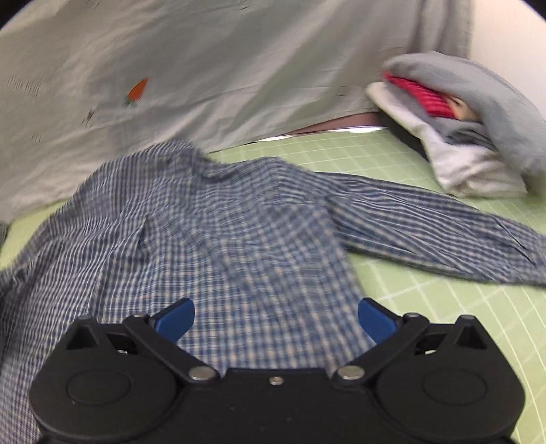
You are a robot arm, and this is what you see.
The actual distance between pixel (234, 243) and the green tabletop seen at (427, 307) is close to 0.211 metres.
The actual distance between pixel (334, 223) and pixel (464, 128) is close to 0.259 metres.
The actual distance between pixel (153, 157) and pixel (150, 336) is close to 0.427 metres.
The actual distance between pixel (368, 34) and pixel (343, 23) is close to 0.062 metres.
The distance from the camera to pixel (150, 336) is 0.070 metres.
